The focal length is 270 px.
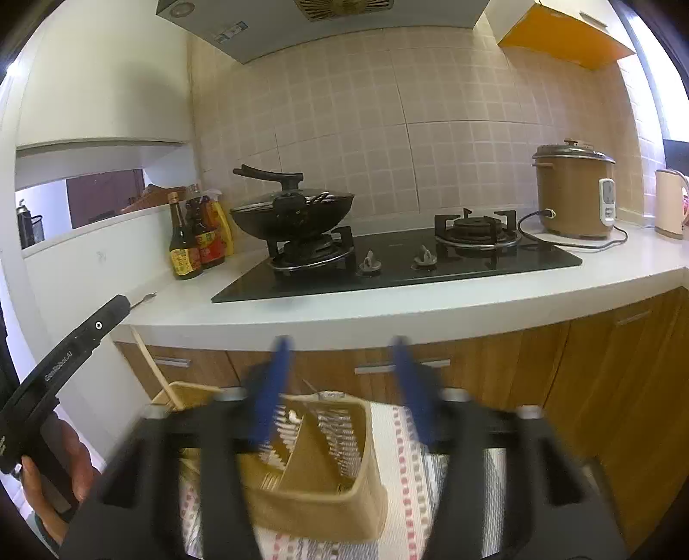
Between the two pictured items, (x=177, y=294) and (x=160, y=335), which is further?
(x=177, y=294)

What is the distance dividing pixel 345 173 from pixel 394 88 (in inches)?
13.88

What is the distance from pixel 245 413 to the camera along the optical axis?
0.222 ft

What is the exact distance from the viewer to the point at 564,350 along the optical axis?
33.4 centimetres

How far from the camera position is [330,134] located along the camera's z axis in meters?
0.80

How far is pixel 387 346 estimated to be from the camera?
35.1 cm

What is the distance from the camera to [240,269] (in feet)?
2.34

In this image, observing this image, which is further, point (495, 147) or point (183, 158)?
point (183, 158)

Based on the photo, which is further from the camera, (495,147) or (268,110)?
(268,110)

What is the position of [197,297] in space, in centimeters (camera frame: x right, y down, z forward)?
(-32.8, 4.0, 53.3)

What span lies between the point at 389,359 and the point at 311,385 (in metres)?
0.14

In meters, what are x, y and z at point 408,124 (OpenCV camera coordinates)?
(0.214, -0.513, 0.747)

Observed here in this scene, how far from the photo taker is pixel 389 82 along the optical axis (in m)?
0.70

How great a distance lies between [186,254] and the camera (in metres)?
0.70

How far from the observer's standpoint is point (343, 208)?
0.59 metres

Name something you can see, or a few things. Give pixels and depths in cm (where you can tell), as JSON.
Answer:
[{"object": "chopstick", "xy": [157, 371]}, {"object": "striped cloth", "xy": [405, 452], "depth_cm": 23.9}, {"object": "black hob", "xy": [388, 267], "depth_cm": 48.7}, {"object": "rice cooker", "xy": [573, 194]}]

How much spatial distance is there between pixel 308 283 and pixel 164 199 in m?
0.70

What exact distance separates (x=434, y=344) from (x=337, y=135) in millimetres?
742
